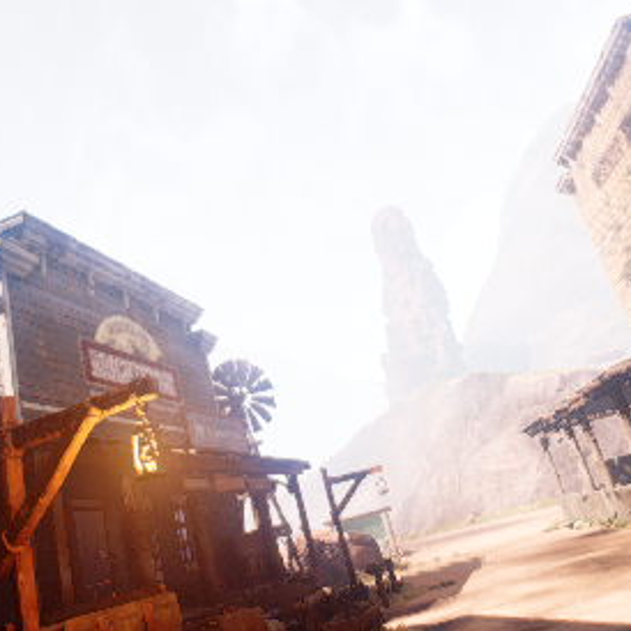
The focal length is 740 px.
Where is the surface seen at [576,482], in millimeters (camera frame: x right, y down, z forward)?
(18696, 11731, 56917)

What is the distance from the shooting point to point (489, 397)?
234 feet

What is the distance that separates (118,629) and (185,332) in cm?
1549

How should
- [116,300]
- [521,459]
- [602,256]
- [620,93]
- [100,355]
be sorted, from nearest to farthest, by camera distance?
1. [100,355]
2. [116,300]
3. [620,93]
4. [602,256]
5. [521,459]

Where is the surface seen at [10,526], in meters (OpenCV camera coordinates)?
(-2.39, 1.61, 5.78)

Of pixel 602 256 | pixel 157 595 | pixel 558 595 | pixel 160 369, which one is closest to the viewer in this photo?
pixel 157 595

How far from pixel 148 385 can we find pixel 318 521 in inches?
3145

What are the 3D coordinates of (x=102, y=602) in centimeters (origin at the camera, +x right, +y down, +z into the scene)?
(-237, 309, 831)

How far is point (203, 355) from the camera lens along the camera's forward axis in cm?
2284

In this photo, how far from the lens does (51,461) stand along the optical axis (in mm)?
5702

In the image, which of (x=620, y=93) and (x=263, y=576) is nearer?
(x=263, y=576)

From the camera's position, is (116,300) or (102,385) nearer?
(102,385)

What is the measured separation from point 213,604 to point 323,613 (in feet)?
8.49

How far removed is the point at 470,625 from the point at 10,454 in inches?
324

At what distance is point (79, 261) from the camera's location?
16.3 meters

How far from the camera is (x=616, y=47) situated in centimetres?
2174

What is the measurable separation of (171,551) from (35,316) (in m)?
6.31

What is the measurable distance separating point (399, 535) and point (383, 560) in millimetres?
46958

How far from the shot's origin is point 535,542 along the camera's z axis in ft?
81.5

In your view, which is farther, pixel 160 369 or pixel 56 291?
pixel 160 369

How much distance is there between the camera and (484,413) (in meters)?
69.5

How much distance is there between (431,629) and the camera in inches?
487

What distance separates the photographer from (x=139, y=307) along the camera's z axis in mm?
19252
